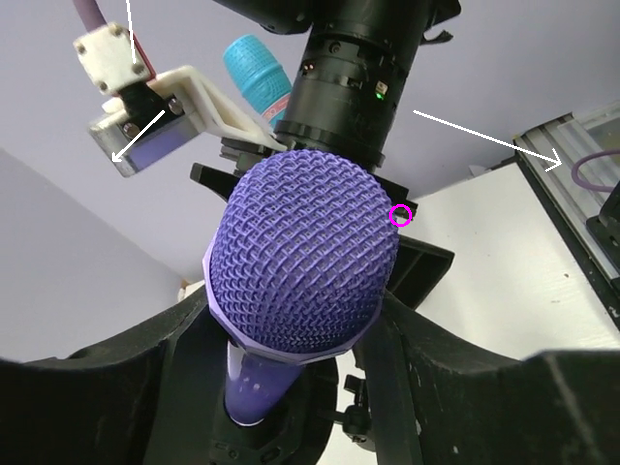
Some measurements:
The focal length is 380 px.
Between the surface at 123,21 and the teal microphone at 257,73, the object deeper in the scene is the surface at 123,21.
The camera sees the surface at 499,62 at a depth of 54.5cm.
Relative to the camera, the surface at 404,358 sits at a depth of 7.8cm.
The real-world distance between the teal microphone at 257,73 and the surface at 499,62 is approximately 40.0cm.
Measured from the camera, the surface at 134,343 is 8.2cm away.
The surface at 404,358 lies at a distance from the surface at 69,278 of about 71.9cm.
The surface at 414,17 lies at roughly 18.1cm from the camera.
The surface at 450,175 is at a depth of 69.5cm.
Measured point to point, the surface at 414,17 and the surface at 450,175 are 55.3cm apart.
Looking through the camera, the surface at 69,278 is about 64.6cm away.
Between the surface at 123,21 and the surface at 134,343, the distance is 54.6cm.
